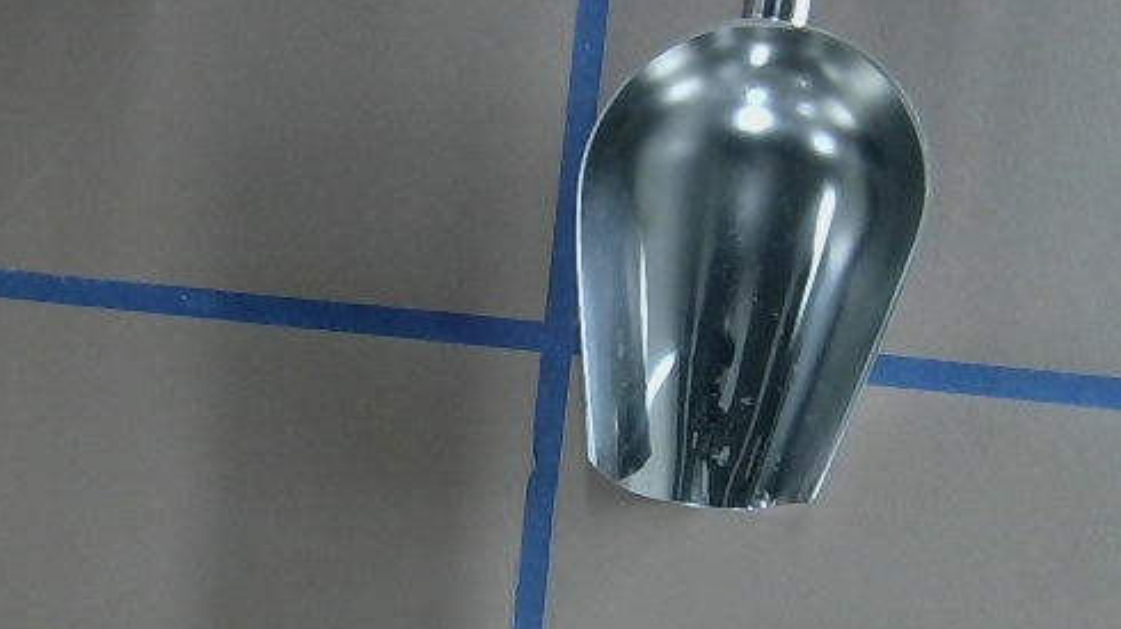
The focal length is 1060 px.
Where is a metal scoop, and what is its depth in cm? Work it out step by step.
Location: (742, 305)
Edge pixels: (582, 161), (925, 161)
Size in pixels = 925 - 582 = 343 px
Real size ≈ 9.6 cm
Depth = focal length * real size / size in pixels = 1060 * 9.6 / 343 = 29.7 cm
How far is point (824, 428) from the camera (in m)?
0.316
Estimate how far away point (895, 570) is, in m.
0.341
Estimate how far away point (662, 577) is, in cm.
34.7
